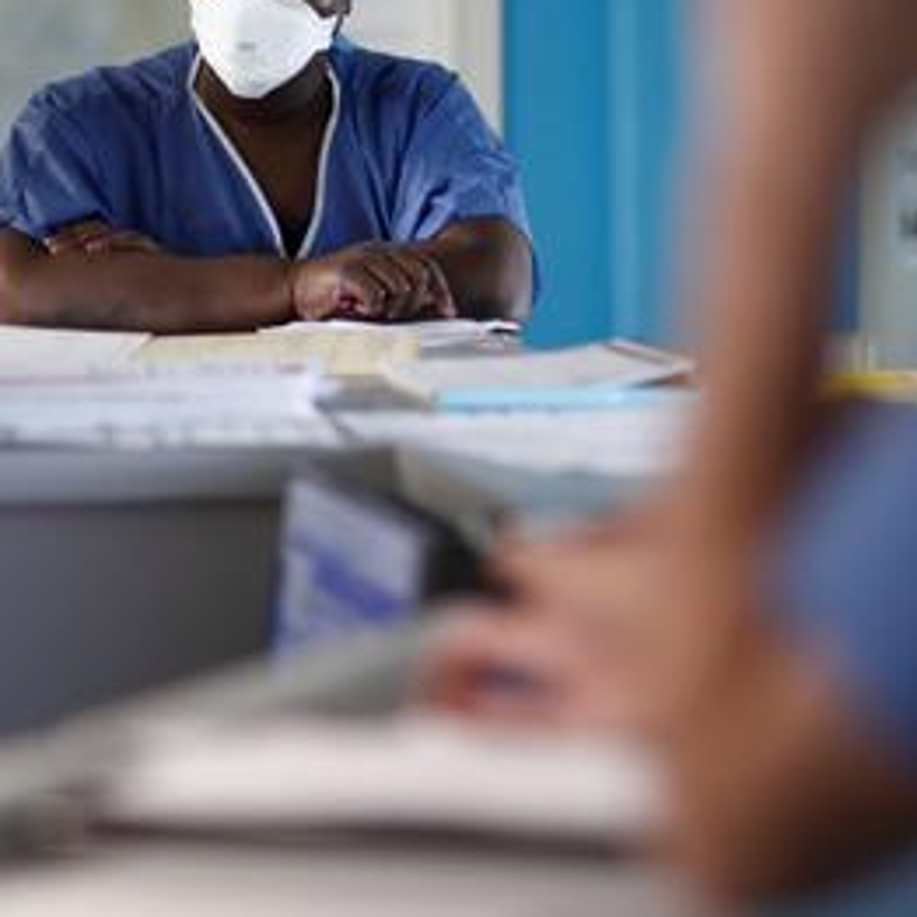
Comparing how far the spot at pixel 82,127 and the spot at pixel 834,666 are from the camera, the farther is the spot at pixel 82,127.
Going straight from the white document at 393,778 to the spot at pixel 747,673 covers 0.25 m.
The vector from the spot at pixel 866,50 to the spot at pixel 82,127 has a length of 2.33 m.
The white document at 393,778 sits 2.48 m from the camera.
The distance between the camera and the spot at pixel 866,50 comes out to 2.36 m.
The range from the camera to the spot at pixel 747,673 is 2.32 m.
